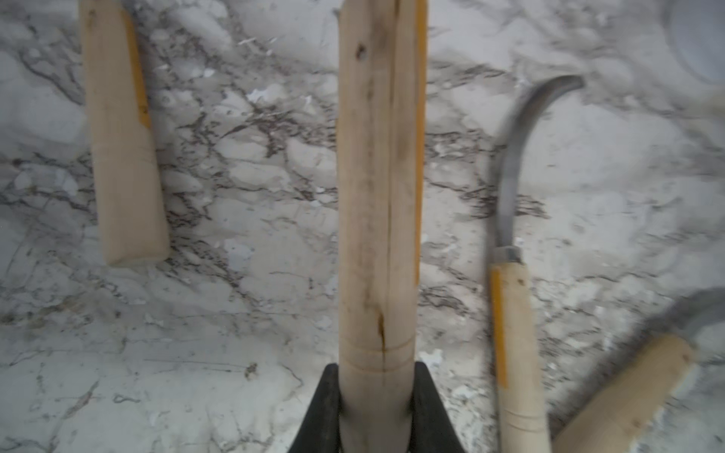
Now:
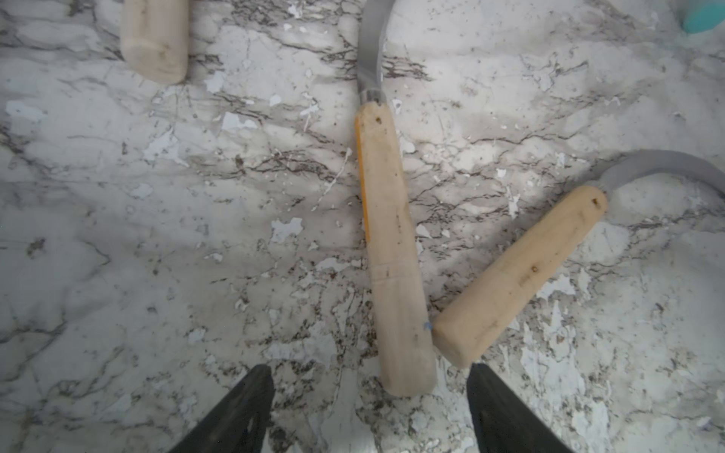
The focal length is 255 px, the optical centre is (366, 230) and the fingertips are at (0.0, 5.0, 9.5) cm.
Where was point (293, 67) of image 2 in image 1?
[438, 205]
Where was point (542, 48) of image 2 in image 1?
[642, 184]
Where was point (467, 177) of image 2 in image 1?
[572, 313]
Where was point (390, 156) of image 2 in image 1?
[529, 316]
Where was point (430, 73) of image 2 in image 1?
[548, 210]
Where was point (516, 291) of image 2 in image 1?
[622, 443]
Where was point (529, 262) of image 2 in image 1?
[632, 415]
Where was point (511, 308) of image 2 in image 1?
out of view
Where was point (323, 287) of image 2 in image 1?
[457, 411]
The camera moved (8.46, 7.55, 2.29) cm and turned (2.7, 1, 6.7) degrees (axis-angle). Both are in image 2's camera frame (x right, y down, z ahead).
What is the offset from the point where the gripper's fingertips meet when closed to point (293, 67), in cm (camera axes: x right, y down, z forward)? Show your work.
In image 1: (438, 205)
Lens distortion: small
Corrected for the turn = (438, 205) rotated by (-2.7, -1, -6.7) degrees = (430, 209)
Parallax in y = 209 − 67 = 142 px
Pixels from centre = 209 − 230 = -21 px
Depth = (focal length × move down − pixels from centre × move ahead) / parallax = (255 × 7.55 − (-21) × 2.29) / 142 = (1925.25 − (-48.09)) / 142 = 1973.34 / 142 = 13.9 cm
Right of the camera ≈ -3.9 cm
Down from the camera ≈ -8.4 cm
Offset = (right, down, depth) − fingertips = (-3.9, -8.4, 13.9) − (0.0, 5.0, 9.5) = (-3.9, -13.4, 4.4) cm
Would closing now pinch that exact spot? no
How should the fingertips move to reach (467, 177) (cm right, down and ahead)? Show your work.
In image 1: (572, 313)
Lens distortion: small, but non-square pixels can throw off triangulation
Estimated depth ≈ 15.3 cm
Right of the camera ≈ 6.1 cm
Down from the camera ≈ -3.0 cm
Offset = (right, down, depth) − fingertips = (6.1, -3.0, 15.3) − (0.0, 5.0, 9.5) = (6.1, -8.0, 5.8) cm
Would closing now pinch that exact spot? no
